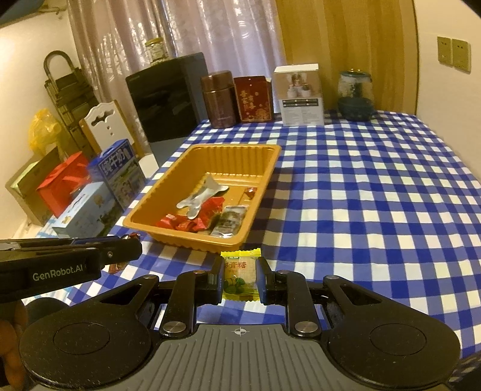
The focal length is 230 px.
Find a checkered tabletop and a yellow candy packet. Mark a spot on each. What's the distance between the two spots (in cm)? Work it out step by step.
Checkered tabletop: at (376, 195), depth: about 36.9 cm
Yellow candy packet: at (240, 275), depth: about 13.0 cm
Difference across the image: about 26.6 cm
Depth difference = 36.9 - 13.0 = 23.9 cm
Total distance = sqrt(difference across the image^2 + depth difference^2) = sqrt(26.6^2 + 23.9^2) = 35.8 cm
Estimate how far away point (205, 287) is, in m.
0.090
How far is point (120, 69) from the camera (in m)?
1.515
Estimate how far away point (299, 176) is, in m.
0.465
